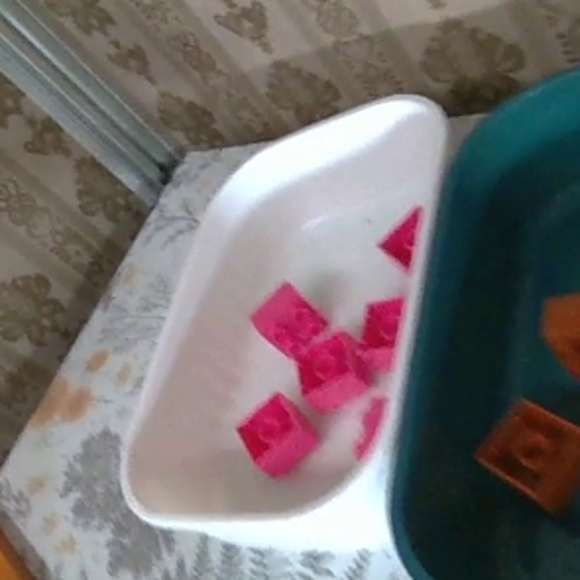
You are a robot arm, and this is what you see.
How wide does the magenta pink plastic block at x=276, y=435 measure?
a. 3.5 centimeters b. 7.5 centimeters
a. 3.5 centimeters
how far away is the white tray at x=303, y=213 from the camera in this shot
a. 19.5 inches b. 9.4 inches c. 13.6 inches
a. 19.5 inches
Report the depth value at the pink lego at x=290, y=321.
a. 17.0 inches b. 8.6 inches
a. 17.0 inches
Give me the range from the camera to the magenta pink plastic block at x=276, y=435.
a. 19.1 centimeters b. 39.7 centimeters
b. 39.7 centimeters
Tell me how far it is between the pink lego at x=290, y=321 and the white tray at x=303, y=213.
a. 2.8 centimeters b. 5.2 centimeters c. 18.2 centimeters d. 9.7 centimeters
d. 9.7 centimeters
